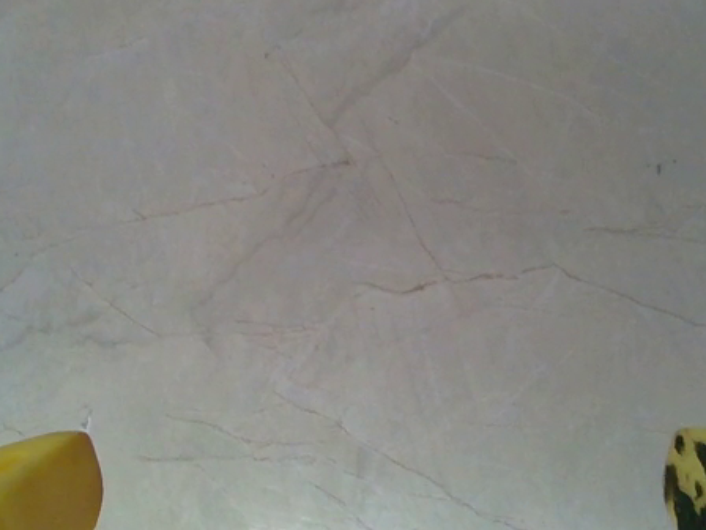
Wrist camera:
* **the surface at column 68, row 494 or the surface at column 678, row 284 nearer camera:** surface at column 68, row 494
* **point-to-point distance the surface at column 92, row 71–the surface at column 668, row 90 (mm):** 242
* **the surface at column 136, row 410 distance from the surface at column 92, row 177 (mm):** 105
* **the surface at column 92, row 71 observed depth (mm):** 283
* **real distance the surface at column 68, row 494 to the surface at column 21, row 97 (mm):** 270
